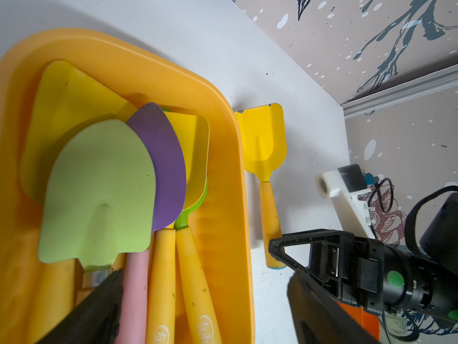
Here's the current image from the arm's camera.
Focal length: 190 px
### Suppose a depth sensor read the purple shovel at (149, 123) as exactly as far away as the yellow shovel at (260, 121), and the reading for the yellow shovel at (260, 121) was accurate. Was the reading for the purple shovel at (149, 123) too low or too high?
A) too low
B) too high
B

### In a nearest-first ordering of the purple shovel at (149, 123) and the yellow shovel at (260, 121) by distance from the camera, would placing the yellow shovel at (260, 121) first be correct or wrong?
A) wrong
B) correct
A

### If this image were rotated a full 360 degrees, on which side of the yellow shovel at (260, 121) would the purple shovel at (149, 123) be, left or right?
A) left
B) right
A

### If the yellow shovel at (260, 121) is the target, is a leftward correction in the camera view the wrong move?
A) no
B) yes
B

